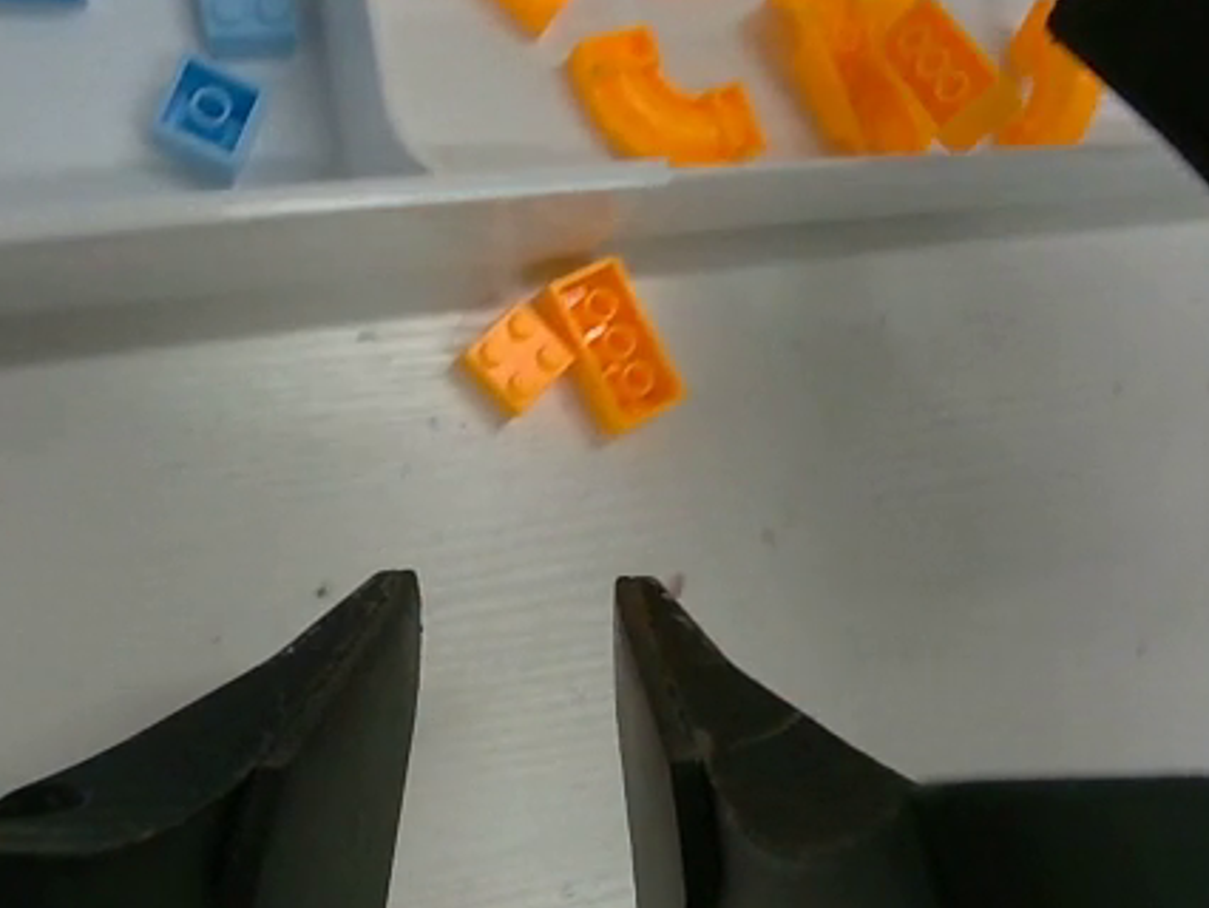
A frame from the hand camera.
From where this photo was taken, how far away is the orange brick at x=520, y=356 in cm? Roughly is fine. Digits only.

21

